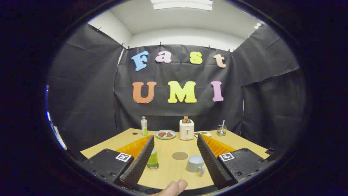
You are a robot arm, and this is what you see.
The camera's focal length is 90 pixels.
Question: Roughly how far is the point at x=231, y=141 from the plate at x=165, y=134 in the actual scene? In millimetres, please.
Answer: 600 millimetres

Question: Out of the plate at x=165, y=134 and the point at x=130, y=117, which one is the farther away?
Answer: the point at x=130, y=117

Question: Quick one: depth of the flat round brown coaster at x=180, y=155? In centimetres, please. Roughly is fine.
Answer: 40 centimetres

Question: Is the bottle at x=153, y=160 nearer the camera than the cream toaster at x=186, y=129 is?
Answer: yep

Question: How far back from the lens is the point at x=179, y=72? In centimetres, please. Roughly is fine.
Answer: 109 centimetres

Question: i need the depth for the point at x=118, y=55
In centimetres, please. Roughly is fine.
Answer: 93 centimetres

